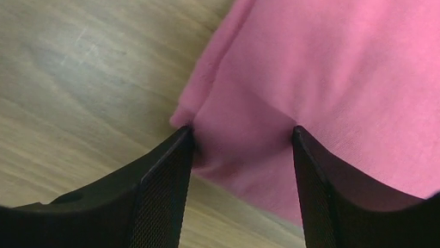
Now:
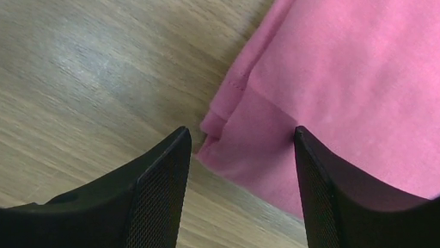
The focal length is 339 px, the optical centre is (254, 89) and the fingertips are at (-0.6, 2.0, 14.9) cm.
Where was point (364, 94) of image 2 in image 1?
[342, 83]
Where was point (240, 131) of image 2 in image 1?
[212, 125]
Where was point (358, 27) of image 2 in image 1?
[334, 10]
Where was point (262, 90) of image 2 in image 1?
[232, 82]
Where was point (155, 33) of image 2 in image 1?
[115, 29]
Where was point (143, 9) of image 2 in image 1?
[100, 3]
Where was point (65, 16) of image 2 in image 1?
[14, 14]
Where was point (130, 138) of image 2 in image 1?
[94, 141]
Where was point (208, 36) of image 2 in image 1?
[171, 31]
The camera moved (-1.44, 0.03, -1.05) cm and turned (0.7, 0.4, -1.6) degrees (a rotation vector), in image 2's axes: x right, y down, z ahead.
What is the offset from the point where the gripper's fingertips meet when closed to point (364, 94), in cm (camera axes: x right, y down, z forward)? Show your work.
Same point in image 1: (342, 83)
Lens distortion: small
With the camera's turn undone = (342, 83) rotated by (-0.7, -0.4, 1.6) degrees = (340, 90)
Shift in x = 340 - 364 = -24 px
Pixels from centre = 340 - 254 = 86 px
Depth = (focal length * move right - pixels from centre * move ahead) / shift = (339 * (-1.44) - 86 * (-1.05)) / (-24) = (-488.16 - (-90.3)) / (-24) = -397.86 / (-24) = 16.6 cm
Right of the camera = (x - centre x) * depth / focal length = (364 - 254) * 16.6 / 339 = 5.4 cm
Down from the camera = (y - centre y) * depth / focal length = (94 - 89) * 16.6 / 339 = 0.2 cm
Offset = (right, down, depth) - fingertips = (5.4, 0.2, 16.6) - (-0.6, 2.0, 14.9) = (6.0, -1.8, 1.7) cm
If I closed now, would that point be between the fingertips? no
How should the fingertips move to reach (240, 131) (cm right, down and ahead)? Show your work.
Same point in image 1: (212, 125)
Lens distortion: small
With the camera's turn undone = (212, 125) rotated by (-0.7, -0.4, 1.6) degrees = (208, 128)
Shift in x = 208 - 240 = -32 px
Pixels from centre = 208 - 254 = -46 px
Depth = (focal length * move right - pixels from centre * move ahead) / shift = (339 * (-1.44) - (-46) * (-1.05)) / (-32) = (-488.16 - 48.3) / (-32) = -536.46 / (-32) = 16.8 cm
Right of the camera = (x - centre x) * depth / focal length = (240 - 254) * 16.8 / 339 = -0.7 cm
Down from the camera = (y - centre y) * depth / focal length = (131 - 89) * 16.8 / 339 = 2.1 cm
Offset = (right, down, depth) - fingertips = (-0.7, 2.1, 16.8) - (-0.6, 2.0, 14.9) = (-0.1, 0.1, 1.9) cm
If I closed now, would that point be between the fingertips? maybe
